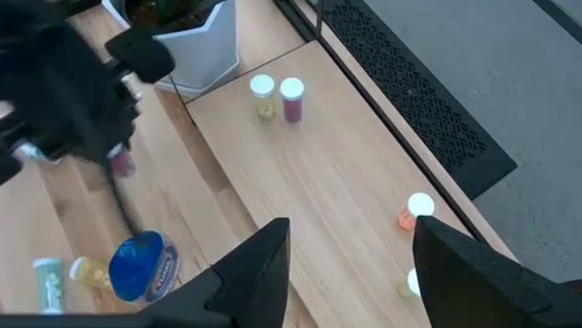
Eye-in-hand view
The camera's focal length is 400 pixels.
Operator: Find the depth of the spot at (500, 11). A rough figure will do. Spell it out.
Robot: six feet
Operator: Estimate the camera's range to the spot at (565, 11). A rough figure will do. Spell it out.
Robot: six feet
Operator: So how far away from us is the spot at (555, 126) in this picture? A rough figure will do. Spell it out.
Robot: five feet
